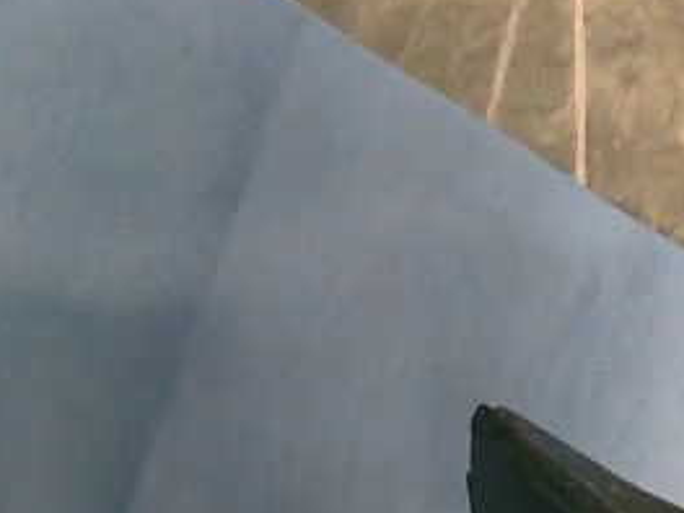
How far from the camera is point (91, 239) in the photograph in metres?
0.153

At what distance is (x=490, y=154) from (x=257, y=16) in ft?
0.156

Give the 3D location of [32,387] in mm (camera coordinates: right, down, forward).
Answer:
(-48, 20, 151)

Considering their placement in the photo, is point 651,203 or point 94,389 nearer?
point 94,389

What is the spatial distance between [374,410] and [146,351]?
0.042 metres

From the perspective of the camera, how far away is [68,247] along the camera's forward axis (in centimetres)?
15.2

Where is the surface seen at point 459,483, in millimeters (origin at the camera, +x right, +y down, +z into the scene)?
(21, 41, 184)

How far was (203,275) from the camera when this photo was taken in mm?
161

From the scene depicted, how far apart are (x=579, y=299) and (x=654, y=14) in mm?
53

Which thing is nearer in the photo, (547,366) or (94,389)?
(94,389)

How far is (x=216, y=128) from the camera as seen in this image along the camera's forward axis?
0.523 ft

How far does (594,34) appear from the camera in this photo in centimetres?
18.6

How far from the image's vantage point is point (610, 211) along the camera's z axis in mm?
191

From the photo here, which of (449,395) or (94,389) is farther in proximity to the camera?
(449,395)

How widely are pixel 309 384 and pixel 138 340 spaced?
0.100 feet

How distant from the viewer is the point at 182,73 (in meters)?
0.156

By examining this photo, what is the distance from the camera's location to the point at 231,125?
0.160 meters

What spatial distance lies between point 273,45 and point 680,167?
0.272ft

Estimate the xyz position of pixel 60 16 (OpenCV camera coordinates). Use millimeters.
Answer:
(-42, -36, 148)

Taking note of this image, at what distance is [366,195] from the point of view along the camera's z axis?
0.560ft
